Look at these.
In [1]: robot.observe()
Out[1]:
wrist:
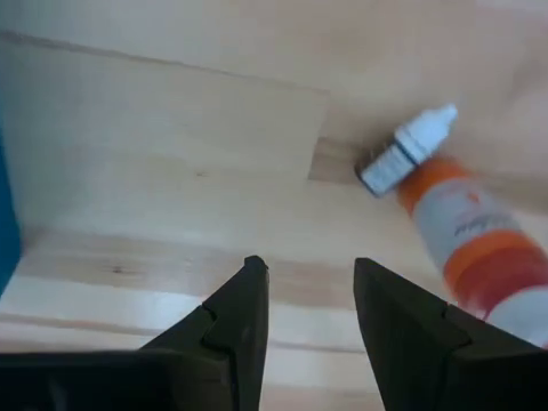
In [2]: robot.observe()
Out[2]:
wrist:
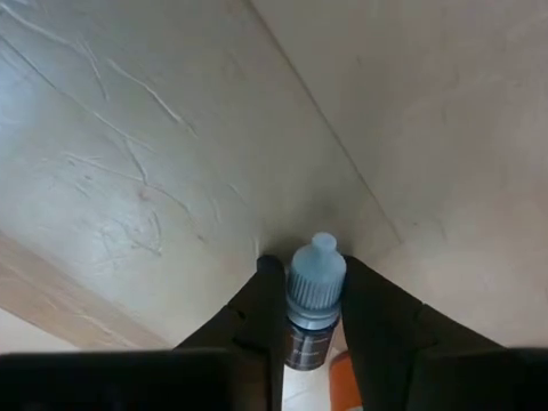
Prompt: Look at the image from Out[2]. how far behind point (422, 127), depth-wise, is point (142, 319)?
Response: 5.4 centimeters

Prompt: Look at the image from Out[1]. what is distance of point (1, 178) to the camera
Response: 16.7 centimeters

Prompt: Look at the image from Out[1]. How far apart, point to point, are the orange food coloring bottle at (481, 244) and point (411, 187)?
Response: 4.8 centimeters

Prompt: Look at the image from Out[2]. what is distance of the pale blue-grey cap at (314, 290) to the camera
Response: 9.4 centimeters

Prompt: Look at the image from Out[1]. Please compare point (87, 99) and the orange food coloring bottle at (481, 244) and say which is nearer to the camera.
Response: the orange food coloring bottle at (481, 244)

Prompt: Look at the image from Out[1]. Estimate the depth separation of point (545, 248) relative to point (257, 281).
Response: 12.1 centimeters

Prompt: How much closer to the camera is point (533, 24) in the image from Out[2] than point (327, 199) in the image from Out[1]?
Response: 12.4 centimeters

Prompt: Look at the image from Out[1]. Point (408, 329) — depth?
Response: 7.1 centimeters

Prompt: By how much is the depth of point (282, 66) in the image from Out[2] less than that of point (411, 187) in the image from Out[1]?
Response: 10.1 centimeters

